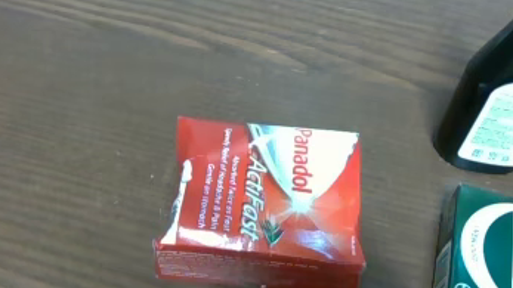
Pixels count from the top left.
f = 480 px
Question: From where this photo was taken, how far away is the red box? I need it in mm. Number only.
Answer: 192

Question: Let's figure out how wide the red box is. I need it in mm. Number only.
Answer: 76

